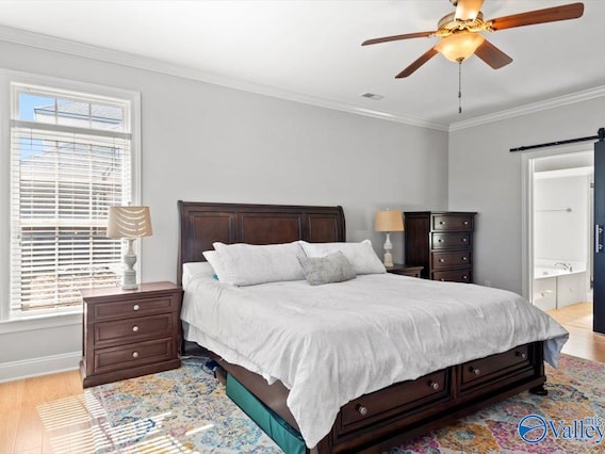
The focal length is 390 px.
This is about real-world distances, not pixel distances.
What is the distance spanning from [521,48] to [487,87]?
3.42ft

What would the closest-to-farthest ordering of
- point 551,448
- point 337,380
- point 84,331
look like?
1. point 337,380
2. point 551,448
3. point 84,331

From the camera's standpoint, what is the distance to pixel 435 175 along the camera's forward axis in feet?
19.7

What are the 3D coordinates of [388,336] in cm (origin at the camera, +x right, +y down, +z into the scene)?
(45, 57, 205)

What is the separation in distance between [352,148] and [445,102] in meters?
1.28

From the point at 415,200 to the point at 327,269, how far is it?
2938 millimetres

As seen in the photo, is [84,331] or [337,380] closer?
[337,380]

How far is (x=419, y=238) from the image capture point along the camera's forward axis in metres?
5.29

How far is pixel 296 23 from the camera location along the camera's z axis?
296 centimetres

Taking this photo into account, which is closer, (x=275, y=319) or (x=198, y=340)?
(x=275, y=319)

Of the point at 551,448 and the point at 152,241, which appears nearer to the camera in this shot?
the point at 551,448

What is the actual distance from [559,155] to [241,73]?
3.98 meters

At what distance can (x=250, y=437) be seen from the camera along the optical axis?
2189 millimetres

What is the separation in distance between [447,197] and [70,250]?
17.1 ft

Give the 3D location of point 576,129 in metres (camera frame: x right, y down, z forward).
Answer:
(3.24, -1.15, 4.74)

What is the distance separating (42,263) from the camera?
313 cm

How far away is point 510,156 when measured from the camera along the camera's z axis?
5.42 meters

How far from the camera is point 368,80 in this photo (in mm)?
4152

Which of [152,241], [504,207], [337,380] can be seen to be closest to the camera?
[337,380]

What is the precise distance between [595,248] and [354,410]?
405cm

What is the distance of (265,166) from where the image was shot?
4323 millimetres

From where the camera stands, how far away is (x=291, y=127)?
4522mm

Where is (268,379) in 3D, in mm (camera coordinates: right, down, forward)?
(-178, 804, 2039)
